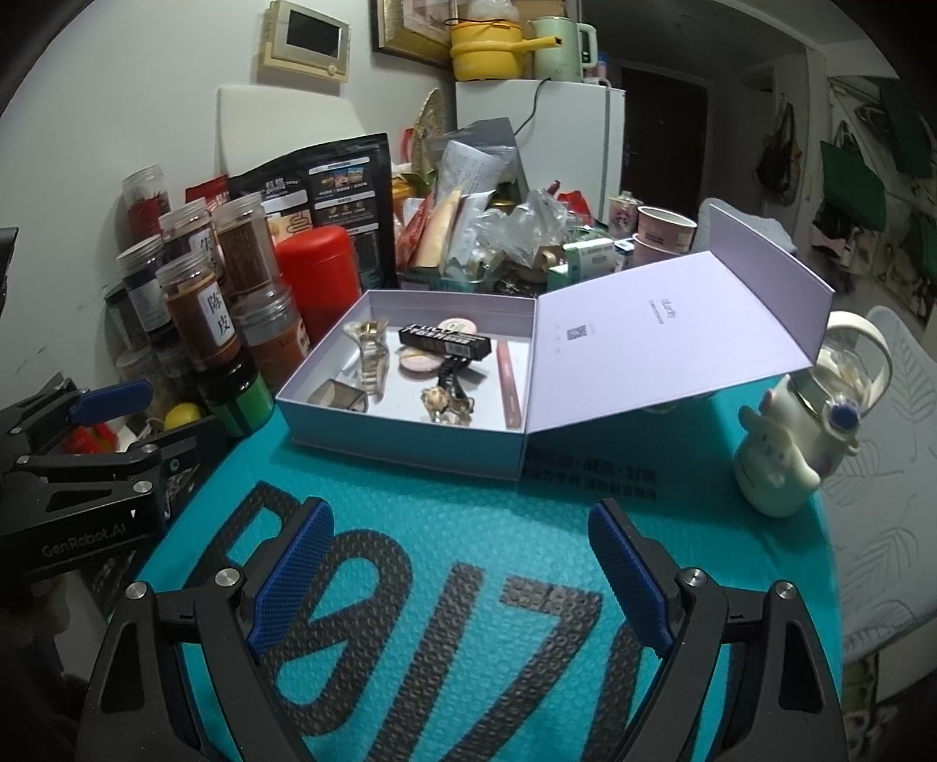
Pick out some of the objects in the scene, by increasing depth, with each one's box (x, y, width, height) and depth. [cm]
- lavender cardboard box: [277, 210, 556, 269], 22.8 cm
- clear spice jar: [159, 198, 66, 92], 26.3 cm
- clear spice jar: [156, 252, 85, 120], 26.5 cm
- clear spice jar: [212, 193, 68, 107], 28.9 cm
- clear spice jar: [150, 320, 52, 84], 30.1 cm
- clear spice jar: [232, 283, 78, 111], 33.9 cm
- red plastic canister: [276, 226, 85, 120], 37.4 cm
- paper cup: [638, 206, 59, 48], 37.7 cm
- clear glass bottle: [343, 319, 47, 81], 37.8 cm
- paper cup: [631, 234, 51, 34], 41.9 cm
- black food pouch: [229, 134, 169, 156], 42.6 cm

